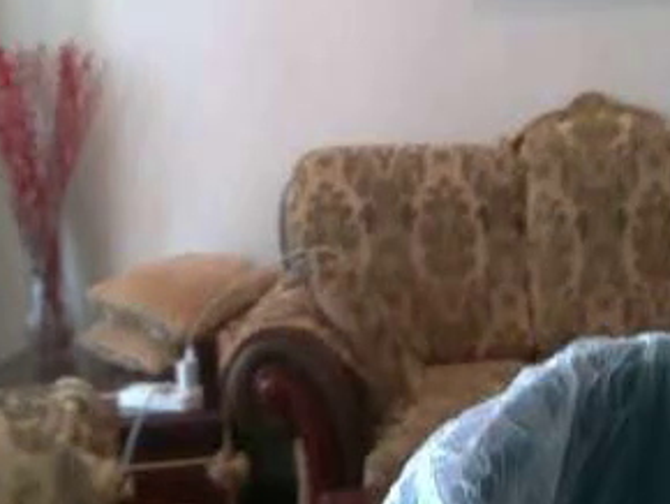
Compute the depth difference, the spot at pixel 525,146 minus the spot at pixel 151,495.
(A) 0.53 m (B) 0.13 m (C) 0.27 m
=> A
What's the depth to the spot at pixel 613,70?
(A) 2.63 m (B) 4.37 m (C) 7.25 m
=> A
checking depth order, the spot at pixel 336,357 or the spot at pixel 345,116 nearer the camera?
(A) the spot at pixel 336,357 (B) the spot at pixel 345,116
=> A
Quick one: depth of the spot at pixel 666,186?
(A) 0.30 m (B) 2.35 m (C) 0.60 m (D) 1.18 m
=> B
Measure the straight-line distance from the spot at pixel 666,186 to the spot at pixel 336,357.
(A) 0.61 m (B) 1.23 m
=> B
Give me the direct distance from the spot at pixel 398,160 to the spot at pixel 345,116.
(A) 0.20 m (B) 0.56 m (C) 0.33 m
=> C
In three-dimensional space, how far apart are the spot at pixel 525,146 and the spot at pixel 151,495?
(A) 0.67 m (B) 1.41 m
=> B
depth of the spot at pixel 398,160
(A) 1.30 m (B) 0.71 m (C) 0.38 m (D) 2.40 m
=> D
